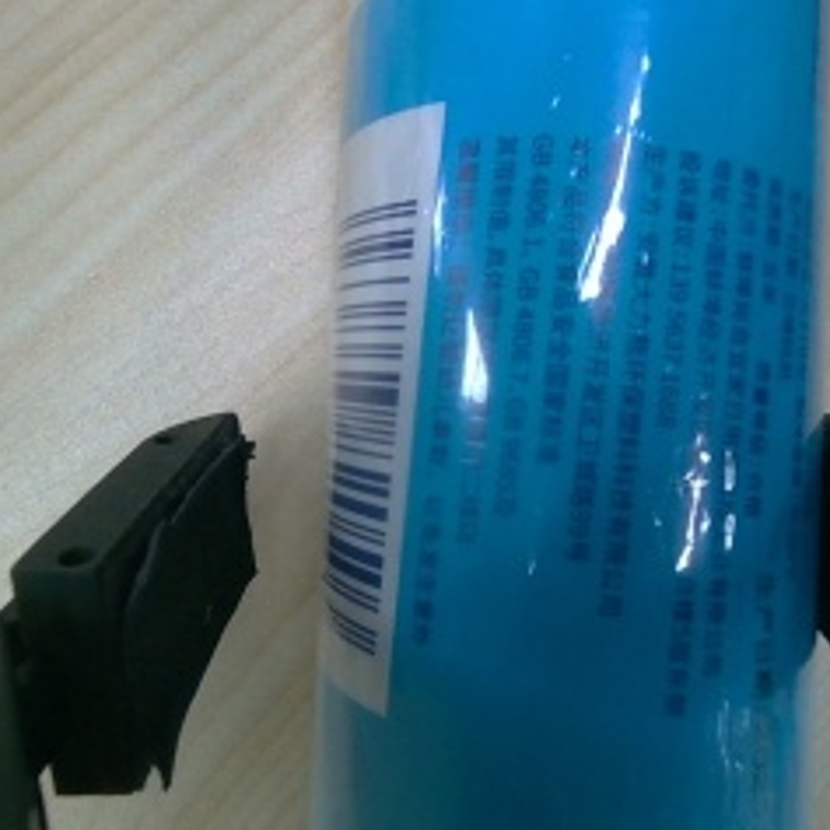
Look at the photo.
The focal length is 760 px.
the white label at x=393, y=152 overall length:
52 mm
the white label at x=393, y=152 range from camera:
65 mm
